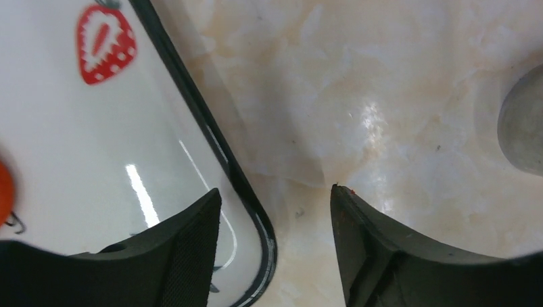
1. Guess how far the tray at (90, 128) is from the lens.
0.157 meters
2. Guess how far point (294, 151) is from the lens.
0.161 meters
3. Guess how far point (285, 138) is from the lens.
0.160 meters
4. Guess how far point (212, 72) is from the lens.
0.152 meters
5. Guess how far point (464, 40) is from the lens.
0.150 meters
